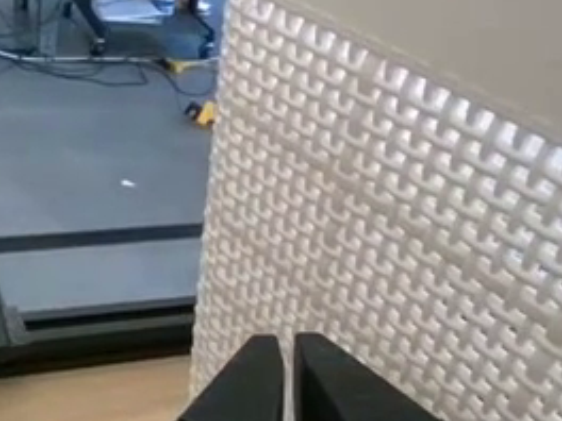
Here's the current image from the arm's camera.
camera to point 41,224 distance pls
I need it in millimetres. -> About 1809 mm.
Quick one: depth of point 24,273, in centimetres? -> About 161.5 cm.
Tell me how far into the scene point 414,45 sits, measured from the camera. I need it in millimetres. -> About 138 mm.
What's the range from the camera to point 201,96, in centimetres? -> About 282.8 cm.
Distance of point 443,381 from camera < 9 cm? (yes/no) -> No.
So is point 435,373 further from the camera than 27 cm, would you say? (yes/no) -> No.
